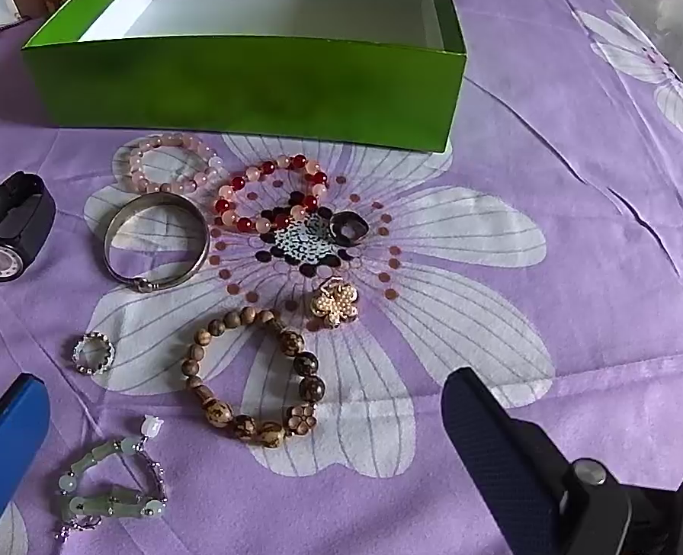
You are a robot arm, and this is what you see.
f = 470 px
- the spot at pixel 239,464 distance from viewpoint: 18.5cm
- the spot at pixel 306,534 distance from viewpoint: 17.3cm
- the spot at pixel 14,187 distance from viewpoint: 23.9cm
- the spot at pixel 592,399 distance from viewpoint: 20.8cm
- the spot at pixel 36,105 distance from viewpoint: 29.9cm
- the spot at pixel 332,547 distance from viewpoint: 17.0cm
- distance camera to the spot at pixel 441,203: 26.6cm
